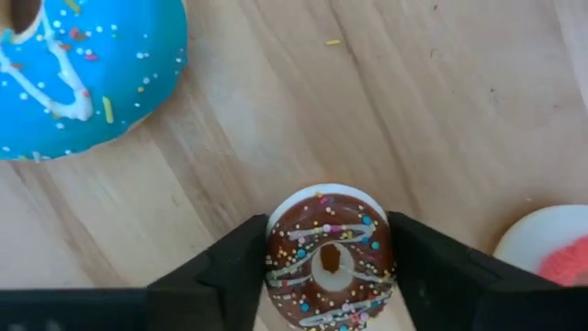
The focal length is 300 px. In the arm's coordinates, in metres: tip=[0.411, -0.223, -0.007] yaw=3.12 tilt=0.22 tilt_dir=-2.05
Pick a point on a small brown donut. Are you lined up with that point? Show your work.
Small brown donut: at (329, 261)
Where the gripper would land: (323, 220)
Gap right in the picture ≈ -0.002 m
Gap up in the picture ≈ -0.006 m
Picture right, in the arm's axes = (cos(yaw), sin(yaw)) = (cos(3.12), sin(3.12)) = (-1.000, 0.022)
Picture up, in the arm's axes = (-sin(yaw), cos(yaw)) = (-0.022, -1.000)
Move = gap right × picture right + gap up × picture up = -0.002 × (-1.000, 0.022) + (-0.006) × (-0.022, -1.000) = (0.002, 0.006) m
Goal = tip + move = (0.411, -0.223) + (0.002, 0.006) = (0.413, -0.217) m
Distance to move = √(0.002² + 0.006²) = 0.006 m
Lined up (within 0.02 m)? 0.006 < 0.02, so yes
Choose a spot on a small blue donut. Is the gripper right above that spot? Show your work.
Small blue donut: at (90, 70)
Where the gripper would land: (323, 220)
Gap right in the picture ≈ -0.061 m
Gap up in the picture ≈ 0.048 m
Picture right, in the arm's axes = (cos(yaw), sin(yaw)) = (cos(3.12), sin(3.12)) = (-1.000, 0.022)
Picture up, in the arm's axes = (-sin(yaw), cos(yaw)) = (-0.022, -1.000)
Move = gap right × picture right + gap up × picture up = -0.061 × (-1.000, 0.022) + 0.048 × (-0.022, -1.000) = (0.060, -0.049) m
Goal = tip + move = (0.411, -0.223) + (0.060, -0.049) = (0.471, -0.272) m
Distance to move = √(0.060² + (-0.049)²) = 0.077 m
Lined up (within 0.02 m)? 0.077 ≥ 0.02, so no
